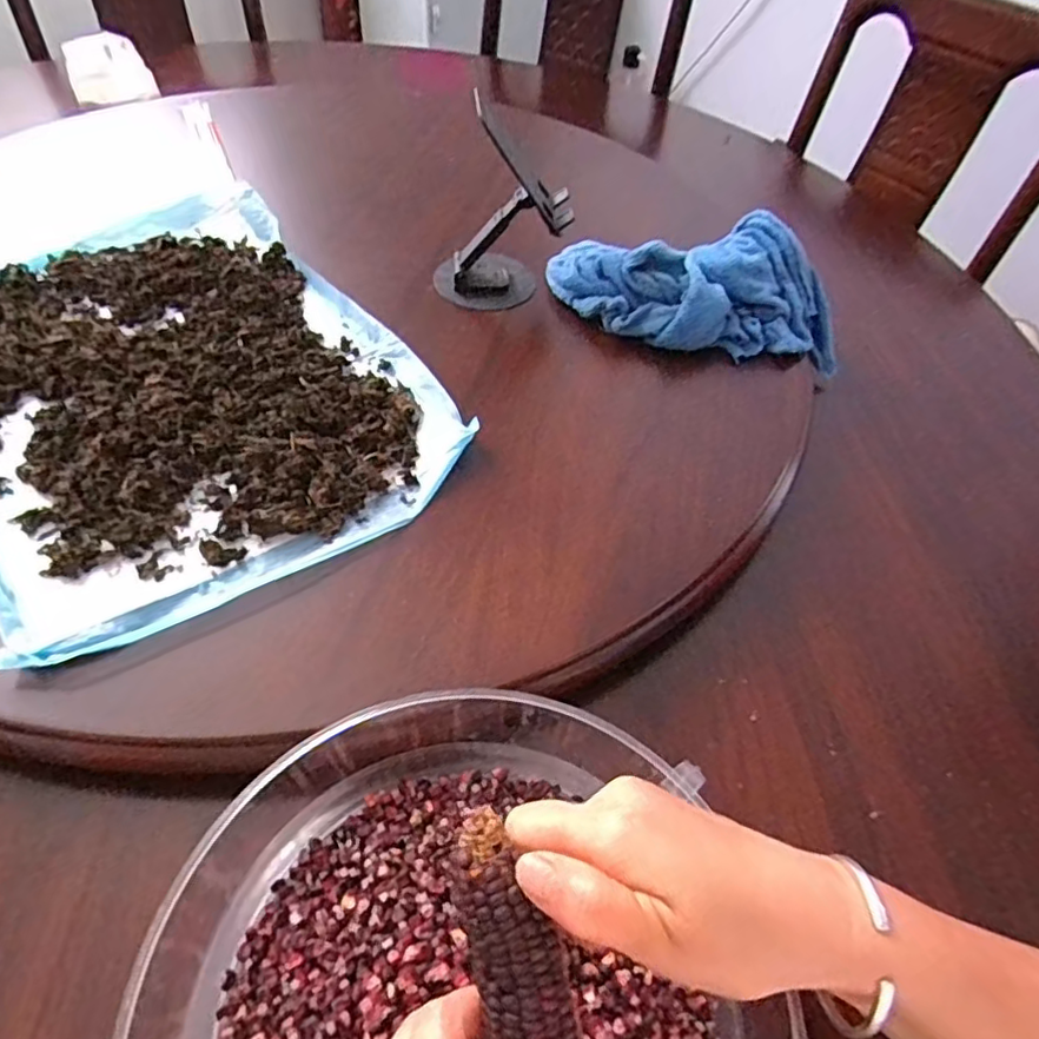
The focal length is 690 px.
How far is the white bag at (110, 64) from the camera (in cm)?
84.8
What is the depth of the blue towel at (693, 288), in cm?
59.2
